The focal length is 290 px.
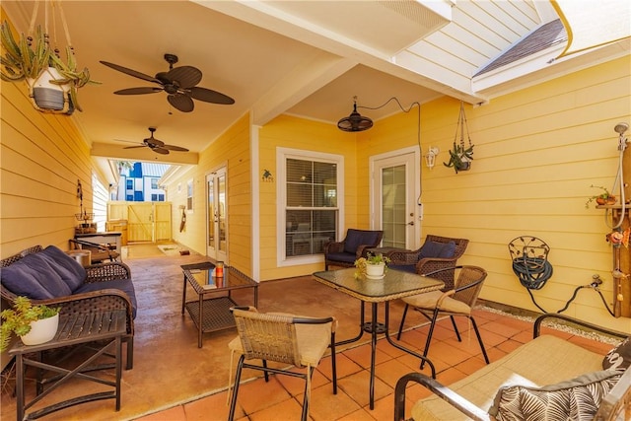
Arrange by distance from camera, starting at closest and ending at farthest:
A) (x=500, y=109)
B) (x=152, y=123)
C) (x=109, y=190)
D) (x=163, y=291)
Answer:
(x=500, y=109)
(x=163, y=291)
(x=152, y=123)
(x=109, y=190)

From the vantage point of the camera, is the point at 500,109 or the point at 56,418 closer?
the point at 56,418

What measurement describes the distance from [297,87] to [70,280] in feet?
9.83

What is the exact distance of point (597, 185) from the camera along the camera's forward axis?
2.68 metres

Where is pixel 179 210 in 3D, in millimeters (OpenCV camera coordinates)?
(-5069, 0, 10781)

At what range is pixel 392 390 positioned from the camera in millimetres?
1897

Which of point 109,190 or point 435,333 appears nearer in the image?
point 435,333

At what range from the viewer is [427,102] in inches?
168

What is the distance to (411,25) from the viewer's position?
2250mm

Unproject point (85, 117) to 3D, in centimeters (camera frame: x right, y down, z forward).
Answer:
(-397, -160, 498)

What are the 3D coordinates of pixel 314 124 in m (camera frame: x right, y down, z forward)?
(-0.03, -1.55, 5.22)

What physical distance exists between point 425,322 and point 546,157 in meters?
2.15

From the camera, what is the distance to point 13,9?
234cm

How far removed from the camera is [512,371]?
138 centimetres

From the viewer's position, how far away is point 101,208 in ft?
29.1

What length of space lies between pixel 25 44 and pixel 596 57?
169 inches

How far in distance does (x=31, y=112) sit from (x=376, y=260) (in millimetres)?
3476

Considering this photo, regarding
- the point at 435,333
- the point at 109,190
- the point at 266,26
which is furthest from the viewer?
the point at 109,190

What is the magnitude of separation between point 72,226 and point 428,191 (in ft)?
19.0

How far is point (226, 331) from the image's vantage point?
2834 mm

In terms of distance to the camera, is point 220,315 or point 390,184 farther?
point 390,184

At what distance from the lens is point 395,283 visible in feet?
6.66

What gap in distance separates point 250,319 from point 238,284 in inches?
59.0
